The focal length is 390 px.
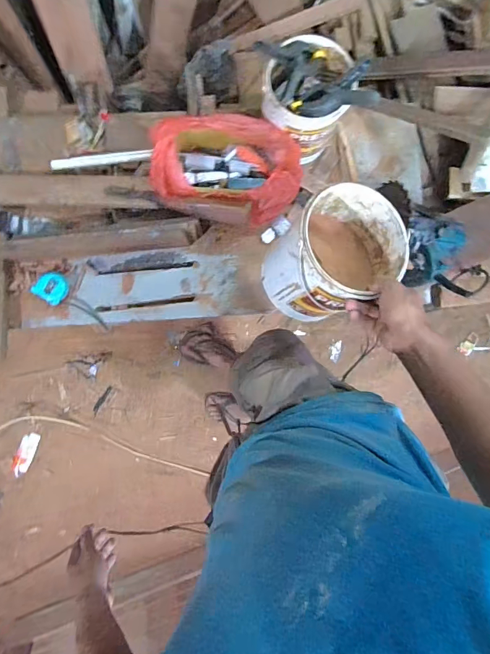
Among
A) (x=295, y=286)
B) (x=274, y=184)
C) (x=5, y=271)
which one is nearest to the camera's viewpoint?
(x=295, y=286)

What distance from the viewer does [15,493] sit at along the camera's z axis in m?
1.465

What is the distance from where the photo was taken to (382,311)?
1.774 ft

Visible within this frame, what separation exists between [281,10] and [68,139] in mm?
743

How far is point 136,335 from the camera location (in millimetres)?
1437

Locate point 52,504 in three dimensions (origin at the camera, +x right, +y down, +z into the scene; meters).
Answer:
(-0.721, 0.665, 1.477)

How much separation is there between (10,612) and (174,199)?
1.668 meters

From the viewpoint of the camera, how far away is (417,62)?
102.2 cm

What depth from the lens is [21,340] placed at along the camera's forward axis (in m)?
1.426

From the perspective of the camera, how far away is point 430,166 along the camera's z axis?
41.47 inches

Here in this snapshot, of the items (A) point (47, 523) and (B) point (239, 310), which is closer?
(B) point (239, 310)

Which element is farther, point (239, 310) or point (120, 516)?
point (120, 516)

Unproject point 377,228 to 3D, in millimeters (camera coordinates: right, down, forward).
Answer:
(223, -165, 664)

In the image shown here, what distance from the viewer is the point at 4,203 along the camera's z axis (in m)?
0.927

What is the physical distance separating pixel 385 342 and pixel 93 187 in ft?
2.380

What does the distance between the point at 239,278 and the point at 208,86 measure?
742mm

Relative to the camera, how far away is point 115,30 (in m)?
1.273

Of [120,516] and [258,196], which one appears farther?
[120,516]

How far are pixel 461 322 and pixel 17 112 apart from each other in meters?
1.657

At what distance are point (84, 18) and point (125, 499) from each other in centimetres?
151.4

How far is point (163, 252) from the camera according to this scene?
0.948 meters

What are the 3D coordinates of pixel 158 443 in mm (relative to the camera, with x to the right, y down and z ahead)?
(-327, 442, 1492)

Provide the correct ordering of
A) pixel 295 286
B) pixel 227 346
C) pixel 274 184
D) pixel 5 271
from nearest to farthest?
1. pixel 295 286
2. pixel 274 184
3. pixel 5 271
4. pixel 227 346
